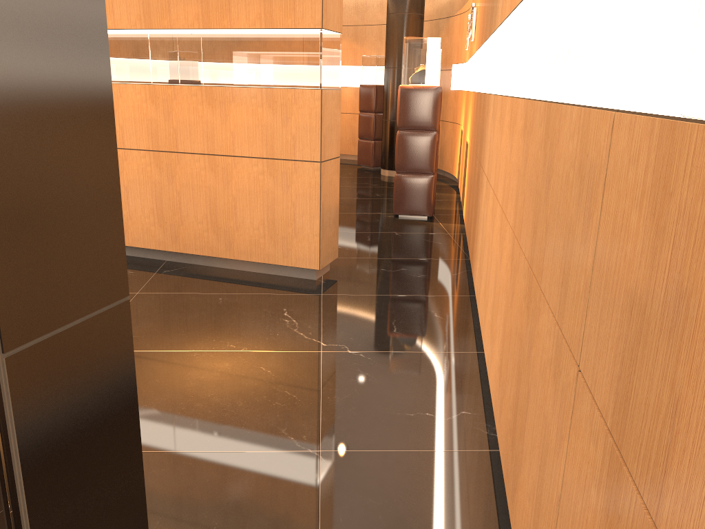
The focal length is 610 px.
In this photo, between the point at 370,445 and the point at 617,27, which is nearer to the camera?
the point at 617,27

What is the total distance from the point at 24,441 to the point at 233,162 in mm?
3599

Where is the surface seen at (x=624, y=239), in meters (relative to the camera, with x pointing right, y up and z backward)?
(0.45, 0.04, -1.01)

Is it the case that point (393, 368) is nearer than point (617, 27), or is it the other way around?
point (617, 27)

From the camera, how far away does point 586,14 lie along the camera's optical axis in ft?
4.64

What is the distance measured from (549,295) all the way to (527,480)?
56 cm

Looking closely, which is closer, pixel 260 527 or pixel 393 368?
pixel 260 527

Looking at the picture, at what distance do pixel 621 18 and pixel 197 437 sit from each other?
2.27 metres

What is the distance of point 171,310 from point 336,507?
2.27 m

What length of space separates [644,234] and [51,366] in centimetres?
123

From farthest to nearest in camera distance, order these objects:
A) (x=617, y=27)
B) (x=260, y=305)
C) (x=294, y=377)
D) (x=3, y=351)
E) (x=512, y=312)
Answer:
(x=260, y=305), (x=294, y=377), (x=512, y=312), (x=3, y=351), (x=617, y=27)

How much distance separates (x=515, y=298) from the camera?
2252 millimetres

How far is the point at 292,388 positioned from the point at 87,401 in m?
1.67

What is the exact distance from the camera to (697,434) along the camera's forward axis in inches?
27.4

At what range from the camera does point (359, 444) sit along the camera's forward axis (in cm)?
262

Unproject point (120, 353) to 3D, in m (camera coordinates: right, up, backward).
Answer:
(-0.60, -0.23, -1.59)

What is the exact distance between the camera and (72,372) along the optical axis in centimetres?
143

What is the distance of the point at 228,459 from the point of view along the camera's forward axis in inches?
98.4

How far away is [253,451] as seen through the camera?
101 inches

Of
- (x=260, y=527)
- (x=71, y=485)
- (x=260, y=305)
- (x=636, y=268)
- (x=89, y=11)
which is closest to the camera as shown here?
(x=636, y=268)

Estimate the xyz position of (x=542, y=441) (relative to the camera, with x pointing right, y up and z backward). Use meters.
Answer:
(0.49, -0.46, -1.58)

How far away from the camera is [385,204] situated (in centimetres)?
799

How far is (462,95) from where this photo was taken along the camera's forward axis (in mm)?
9414
